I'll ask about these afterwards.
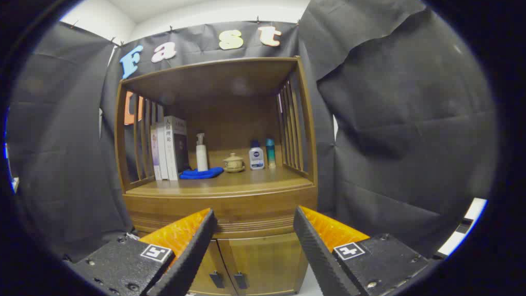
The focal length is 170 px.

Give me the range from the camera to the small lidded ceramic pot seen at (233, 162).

Around 765 mm.

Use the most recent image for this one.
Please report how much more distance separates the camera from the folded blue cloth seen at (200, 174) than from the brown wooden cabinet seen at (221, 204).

Roughly 282 mm farther from the camera.

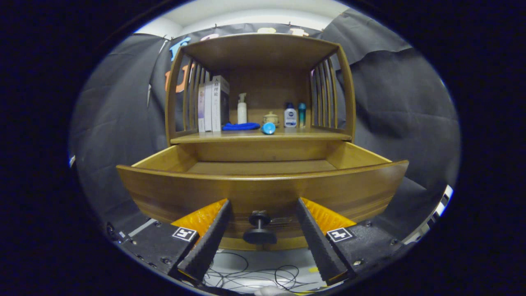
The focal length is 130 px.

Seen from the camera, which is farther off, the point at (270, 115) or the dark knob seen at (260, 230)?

That would be the point at (270, 115).

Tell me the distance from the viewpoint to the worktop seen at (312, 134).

Its depth is about 349 mm.

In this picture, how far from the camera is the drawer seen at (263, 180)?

129 mm from the camera.

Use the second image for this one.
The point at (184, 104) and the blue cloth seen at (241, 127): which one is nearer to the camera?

The point at (184, 104) is closest.

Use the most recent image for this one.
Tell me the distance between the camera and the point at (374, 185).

About 140 mm from the camera.

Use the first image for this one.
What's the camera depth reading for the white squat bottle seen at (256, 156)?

826 mm from the camera.

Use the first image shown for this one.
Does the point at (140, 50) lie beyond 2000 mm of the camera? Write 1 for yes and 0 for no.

0

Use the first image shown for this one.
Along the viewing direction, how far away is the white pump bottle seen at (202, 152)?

About 719 mm from the camera.

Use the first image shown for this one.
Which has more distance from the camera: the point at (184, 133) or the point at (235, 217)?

That's the point at (184, 133).

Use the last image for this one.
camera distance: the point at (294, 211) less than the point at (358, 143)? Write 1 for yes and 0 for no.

1

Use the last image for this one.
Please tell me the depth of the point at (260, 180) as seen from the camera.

128 mm, roughly.

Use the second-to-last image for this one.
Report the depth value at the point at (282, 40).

I'd estimate 1081 mm.

